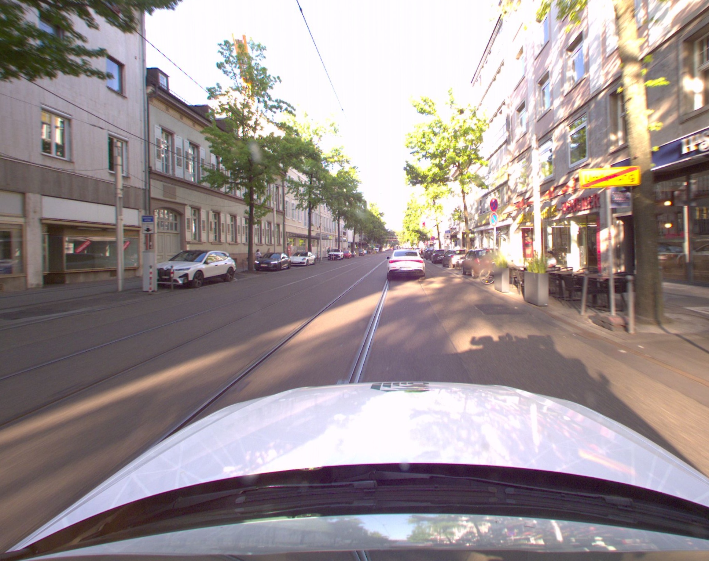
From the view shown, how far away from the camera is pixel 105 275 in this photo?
780 inches

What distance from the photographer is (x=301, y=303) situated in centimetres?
1030

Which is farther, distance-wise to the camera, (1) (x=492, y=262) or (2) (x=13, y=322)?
(1) (x=492, y=262)

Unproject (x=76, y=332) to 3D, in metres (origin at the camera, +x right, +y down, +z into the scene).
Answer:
(-5.23, 0.93, 7.59)

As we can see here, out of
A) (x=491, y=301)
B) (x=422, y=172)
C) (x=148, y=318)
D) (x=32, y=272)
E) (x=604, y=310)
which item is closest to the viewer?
(x=604, y=310)

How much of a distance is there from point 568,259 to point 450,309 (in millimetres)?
11957

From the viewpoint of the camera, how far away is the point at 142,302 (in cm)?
1187

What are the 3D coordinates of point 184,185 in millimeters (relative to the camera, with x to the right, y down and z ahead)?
(-11367, -6438, 25303)

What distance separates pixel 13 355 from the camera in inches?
241

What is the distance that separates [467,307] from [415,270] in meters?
7.07

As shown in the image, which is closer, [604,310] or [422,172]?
[604,310]

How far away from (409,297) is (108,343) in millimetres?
7220

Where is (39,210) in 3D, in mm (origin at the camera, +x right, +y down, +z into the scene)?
(-12534, -2847, 15730)

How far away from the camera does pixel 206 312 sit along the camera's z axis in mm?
9452

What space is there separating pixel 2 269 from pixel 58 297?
12.0ft

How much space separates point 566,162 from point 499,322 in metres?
13.7

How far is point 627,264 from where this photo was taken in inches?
503

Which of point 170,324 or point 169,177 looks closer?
point 170,324

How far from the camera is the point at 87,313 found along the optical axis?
10.1 metres

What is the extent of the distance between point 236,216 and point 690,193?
3119cm

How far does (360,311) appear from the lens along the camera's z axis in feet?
28.3

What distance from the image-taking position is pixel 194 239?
88.2ft

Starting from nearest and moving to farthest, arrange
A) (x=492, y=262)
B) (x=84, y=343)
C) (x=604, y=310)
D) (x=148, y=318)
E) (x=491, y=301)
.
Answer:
(x=84, y=343) → (x=604, y=310) → (x=148, y=318) → (x=491, y=301) → (x=492, y=262)
